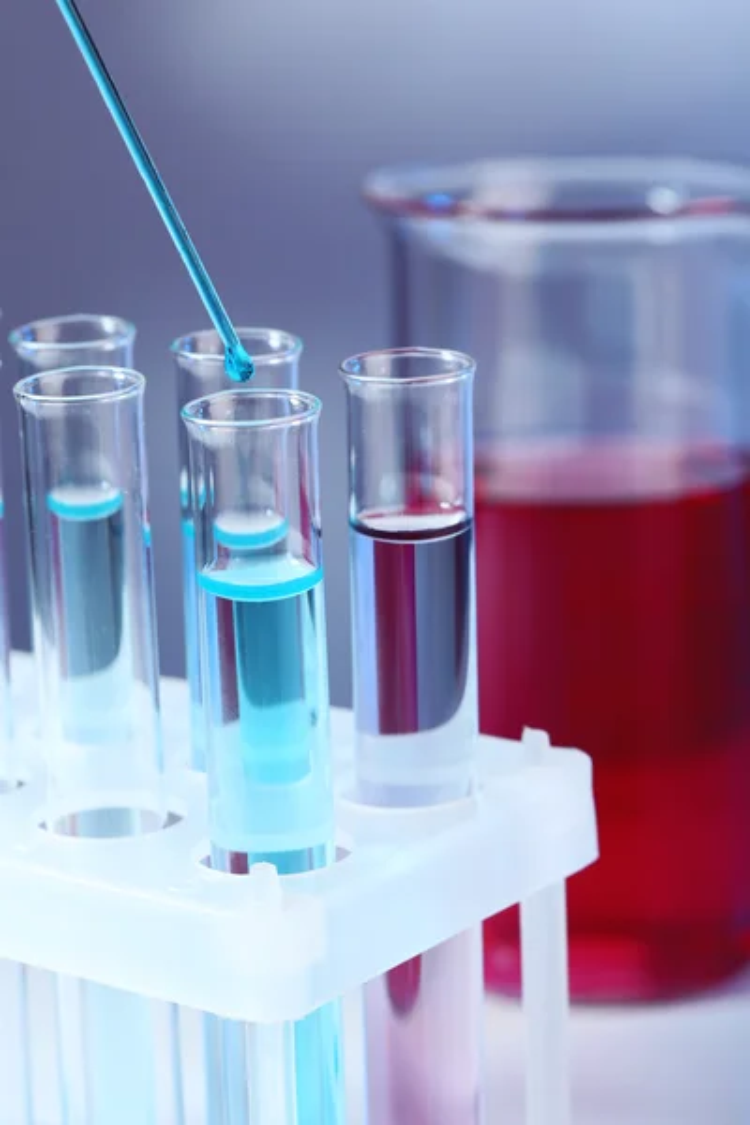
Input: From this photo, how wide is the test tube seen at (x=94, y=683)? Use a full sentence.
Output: Edge to edge, the test tube seen at (x=94, y=683) spans 1.5 cm.
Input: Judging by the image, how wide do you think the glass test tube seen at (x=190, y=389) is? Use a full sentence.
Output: From the image, the width of the glass test tube seen at (x=190, y=389) is estimated at 1.7 cm.
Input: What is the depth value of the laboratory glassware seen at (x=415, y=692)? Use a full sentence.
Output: The estimated depth of the laboratory glassware seen at (x=415, y=692) from the camera is 40.2 cm.
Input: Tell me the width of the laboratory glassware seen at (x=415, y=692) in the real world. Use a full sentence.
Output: To grasp the laboratory glassware seen at (x=415, y=692), the gripper must open about 1.5 cm.
